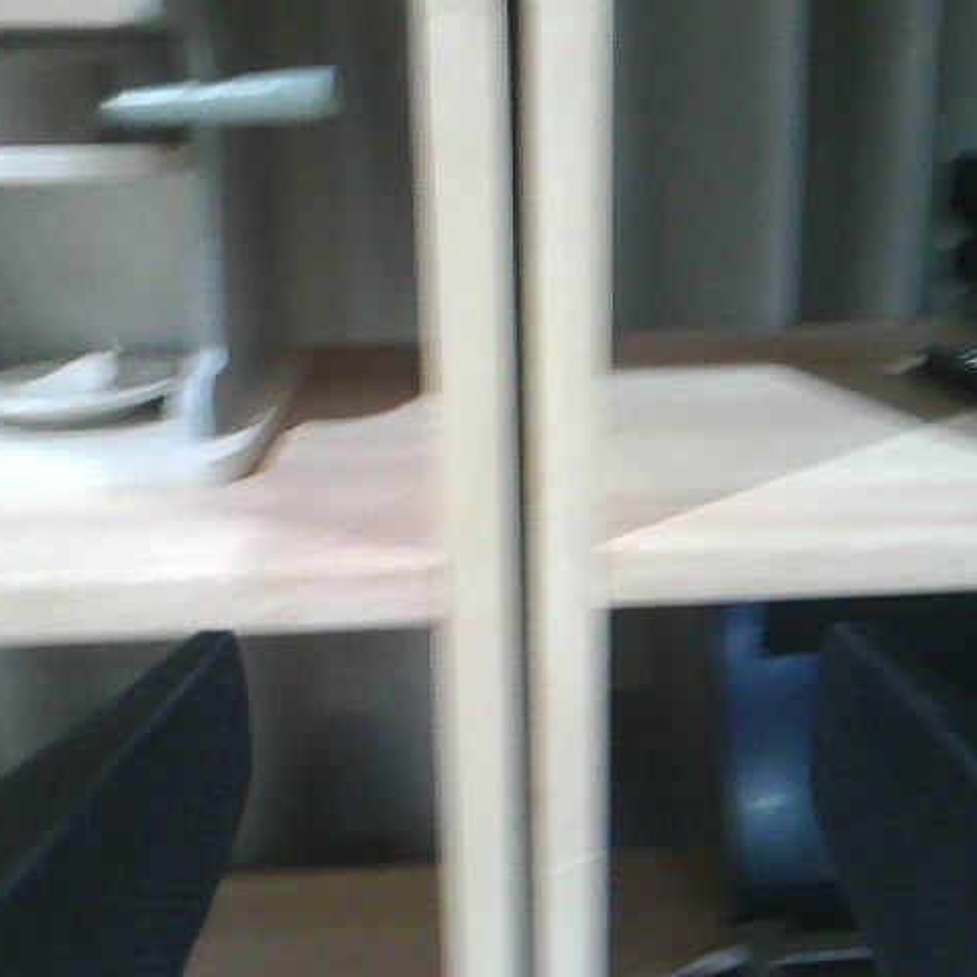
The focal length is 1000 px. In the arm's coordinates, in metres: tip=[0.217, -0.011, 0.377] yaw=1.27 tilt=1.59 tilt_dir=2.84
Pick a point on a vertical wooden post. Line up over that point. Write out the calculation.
Vertical wooden post: at (511, 491)
Spot straight below the gripper: below the image
Error right in the image ≈ -0.004 m
Error up in the image ≈ 0.139 m
Image right, in the arm's axes = (cos(yaw), sin(yaw)) = (cos(1.27), sin(1.27)) = (0.296, 0.955)
Image up, in the arm's axes = (-sin(yaw), cos(yaw)) = (-0.955, 0.296)
Move = error right × image right + error up × image up = -0.004 × (0.296, 0.955) + 0.139 × (-0.955, 0.296) = (-0.134, 0.037) m
Goal = tip + move = (0.217, -0.011) + (-0.134, 0.037) = (0.083, 0.026) m
Length of the move = √((-0.134)² + 0.037²) = 0.139 m
Lined up before moving (within 0.02 m)? 0.139 ≥ 0.02, so no
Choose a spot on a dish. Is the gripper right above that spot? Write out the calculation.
Dish: at (68, 389)
Spot straight below the gripper: below the image
Error right in the image ≈ -0.190 m
Error up in the image ≈ 0.303 m
Image right, in the arm's axes = (cos(yaw), sin(yaw)) = (cos(1.27), sin(1.27)) = (0.296, 0.955)
Image up, in the arm's axes = (-sin(yaw), cos(yaw)) = (-0.955, 0.296)
Move = error right × image right + error up × image up = -0.190 × (0.296, 0.955) + 0.303 × (-0.955, 0.296) = (-0.346, -0.092) m
Goal = tip + move = (0.217, -0.011) + (-0.346, -0.092) = (-0.129, -0.103) m
Length of the move = √((-0.346)² + (-0.092)²) = 0.358 m
Lined up (within 0.02 m)? 0.358 ≥ 0.02, so no
